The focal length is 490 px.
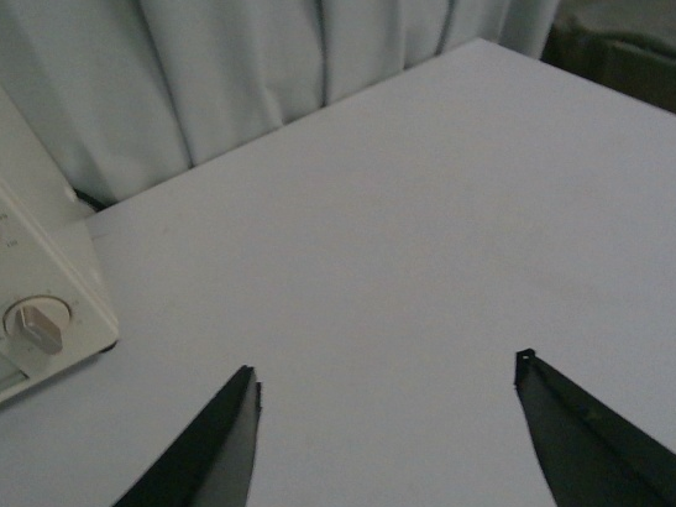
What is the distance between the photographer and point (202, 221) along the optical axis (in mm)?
466

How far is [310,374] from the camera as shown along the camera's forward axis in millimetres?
341

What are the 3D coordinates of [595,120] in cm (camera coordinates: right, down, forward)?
(25.9, -13.4, 50.1)

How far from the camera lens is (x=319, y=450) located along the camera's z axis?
0.303m

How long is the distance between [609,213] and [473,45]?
0.322m

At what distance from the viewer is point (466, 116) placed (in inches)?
20.90

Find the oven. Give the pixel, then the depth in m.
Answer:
(5, 294), 0.273 m

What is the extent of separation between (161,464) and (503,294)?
0.332 m

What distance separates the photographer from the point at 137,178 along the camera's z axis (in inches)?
19.84

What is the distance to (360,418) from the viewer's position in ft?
1.033

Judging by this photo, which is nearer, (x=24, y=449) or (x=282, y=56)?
(x=24, y=449)

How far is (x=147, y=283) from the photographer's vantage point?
419 millimetres

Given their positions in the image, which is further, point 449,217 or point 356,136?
point 356,136

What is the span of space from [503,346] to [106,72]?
15.65 inches

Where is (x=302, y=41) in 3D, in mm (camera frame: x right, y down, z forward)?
(-37, -219, 510)

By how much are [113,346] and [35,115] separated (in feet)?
0.691

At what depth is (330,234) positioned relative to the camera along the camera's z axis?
1.424 feet

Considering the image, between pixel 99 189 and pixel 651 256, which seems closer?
pixel 651 256
